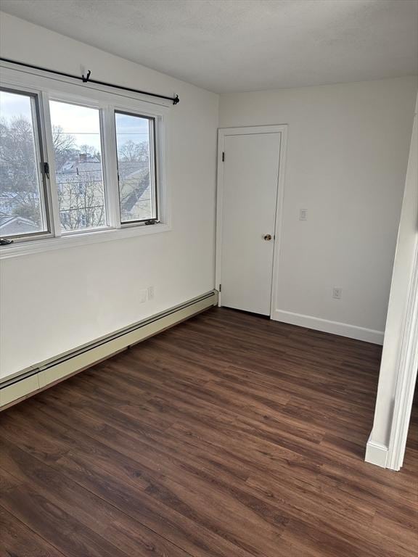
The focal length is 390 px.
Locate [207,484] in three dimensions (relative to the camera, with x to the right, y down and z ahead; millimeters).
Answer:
(-10, 1103, 2070)

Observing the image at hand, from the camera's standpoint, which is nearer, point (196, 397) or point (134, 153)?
point (196, 397)

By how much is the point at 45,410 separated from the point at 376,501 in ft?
6.98

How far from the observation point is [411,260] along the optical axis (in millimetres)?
1986

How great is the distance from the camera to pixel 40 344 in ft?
9.24

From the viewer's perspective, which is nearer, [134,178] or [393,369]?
[393,369]

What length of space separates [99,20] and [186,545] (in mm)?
2862

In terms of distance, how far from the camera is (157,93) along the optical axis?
11.4ft

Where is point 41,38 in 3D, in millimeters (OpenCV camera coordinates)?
(-1085, -1549, 2494)

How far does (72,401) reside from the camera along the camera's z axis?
9.16 ft

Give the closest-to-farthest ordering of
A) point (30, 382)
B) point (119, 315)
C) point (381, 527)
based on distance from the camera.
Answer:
point (381, 527) → point (30, 382) → point (119, 315)

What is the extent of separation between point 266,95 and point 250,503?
3679mm

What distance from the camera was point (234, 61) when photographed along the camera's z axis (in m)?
3.01

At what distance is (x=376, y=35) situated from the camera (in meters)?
2.41

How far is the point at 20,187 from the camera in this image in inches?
104

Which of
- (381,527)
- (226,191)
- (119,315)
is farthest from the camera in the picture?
(226,191)

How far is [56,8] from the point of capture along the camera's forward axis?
2.17m

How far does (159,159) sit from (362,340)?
2.70 m

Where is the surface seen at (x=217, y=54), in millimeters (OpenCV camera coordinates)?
(62, -1661, 2865)

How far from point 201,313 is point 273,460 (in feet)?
8.08

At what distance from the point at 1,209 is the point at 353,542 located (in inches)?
108

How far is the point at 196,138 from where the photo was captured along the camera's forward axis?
408cm

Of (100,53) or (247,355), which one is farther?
(247,355)
